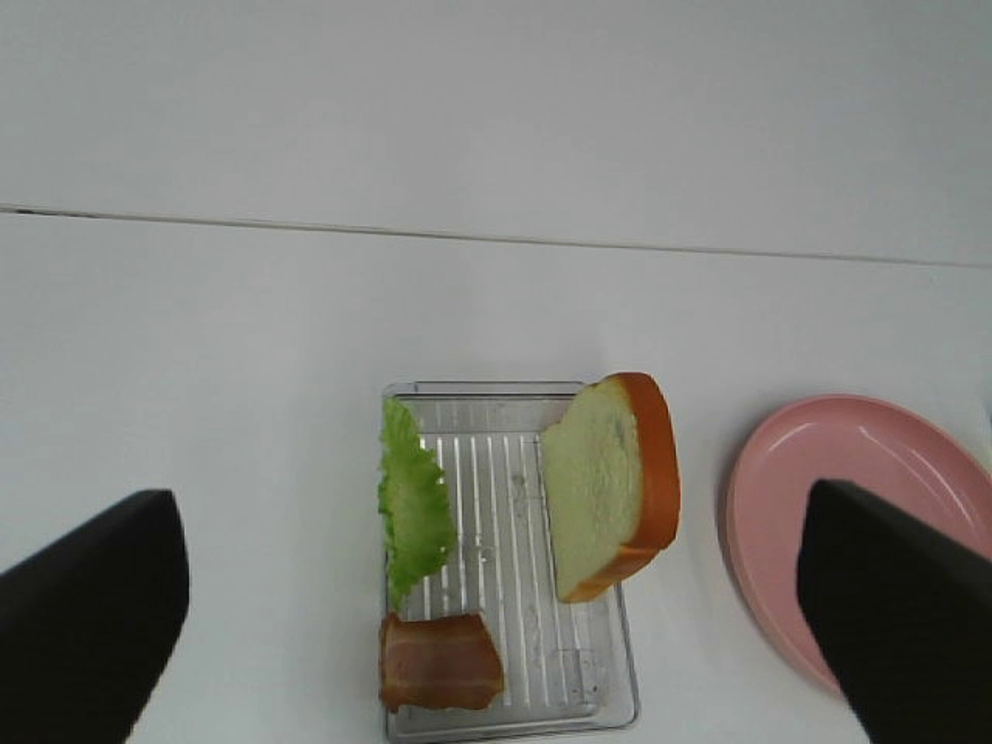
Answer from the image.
Q: To place the tray at (566, 657) at the glossy pink plate at (870, 442), which direction across the image would it travel, left or right?
A: right
Q: If the glossy pink plate at (870, 442) stays put, which way does the bacon strip go to reach it, right or left?
A: right
Q: What vertical direction in the picture is the glossy pink plate at (870, 442) from the tray at (566, 657), up or down?
A: up
Q: Toward the glossy pink plate at (870, 442), does the bacon strip need to move up or down in the image?
A: up
